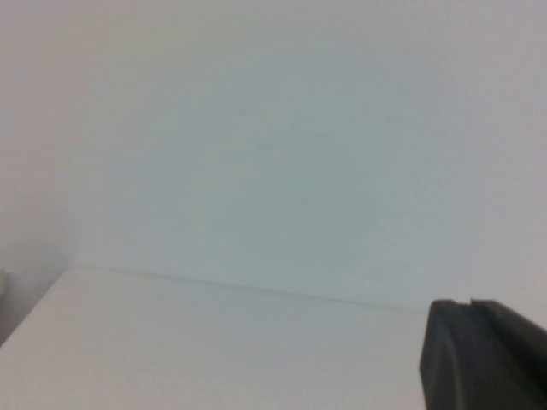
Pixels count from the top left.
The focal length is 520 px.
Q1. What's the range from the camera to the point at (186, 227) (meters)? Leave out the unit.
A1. 0.584

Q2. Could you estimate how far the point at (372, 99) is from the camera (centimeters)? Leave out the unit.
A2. 52.0

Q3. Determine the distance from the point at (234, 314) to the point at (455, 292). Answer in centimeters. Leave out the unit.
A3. 25.4

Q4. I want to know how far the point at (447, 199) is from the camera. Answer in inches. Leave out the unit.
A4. 22.0

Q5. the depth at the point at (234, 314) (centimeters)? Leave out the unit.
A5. 54.4

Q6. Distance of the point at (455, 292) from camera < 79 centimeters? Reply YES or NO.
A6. YES

